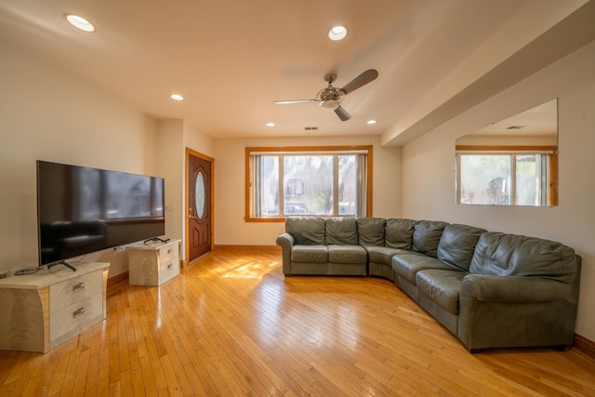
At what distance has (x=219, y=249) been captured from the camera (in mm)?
5082

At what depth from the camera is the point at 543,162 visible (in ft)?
6.57

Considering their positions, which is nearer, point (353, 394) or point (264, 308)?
point (353, 394)

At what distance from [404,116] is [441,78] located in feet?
3.71

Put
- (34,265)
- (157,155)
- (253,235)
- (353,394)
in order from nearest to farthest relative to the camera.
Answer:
(353,394) → (34,265) → (157,155) → (253,235)

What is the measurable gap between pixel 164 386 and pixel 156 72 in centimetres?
294

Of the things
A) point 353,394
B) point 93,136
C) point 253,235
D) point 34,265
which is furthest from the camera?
point 253,235

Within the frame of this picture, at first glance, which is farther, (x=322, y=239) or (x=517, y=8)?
(x=322, y=239)

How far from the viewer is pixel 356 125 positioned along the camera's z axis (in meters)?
4.16

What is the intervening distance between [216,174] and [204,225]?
1260mm

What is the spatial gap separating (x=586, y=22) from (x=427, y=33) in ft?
3.07

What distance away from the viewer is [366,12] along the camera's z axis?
5.31 ft

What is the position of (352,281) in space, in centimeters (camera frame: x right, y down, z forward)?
(86, 128, 328)

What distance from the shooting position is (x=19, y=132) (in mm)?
2057

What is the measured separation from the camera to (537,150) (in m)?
2.05

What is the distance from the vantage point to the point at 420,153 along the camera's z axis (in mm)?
4070

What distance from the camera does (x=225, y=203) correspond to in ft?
16.8

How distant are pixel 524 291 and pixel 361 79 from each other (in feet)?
7.30

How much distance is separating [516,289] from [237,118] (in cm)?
412

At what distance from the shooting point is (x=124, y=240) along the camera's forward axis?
2697mm

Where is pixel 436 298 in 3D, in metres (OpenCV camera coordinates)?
(1.37, 0.99, 2.09)

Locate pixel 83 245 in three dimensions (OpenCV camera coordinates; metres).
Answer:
(-2.26, 0.50, 2.23)
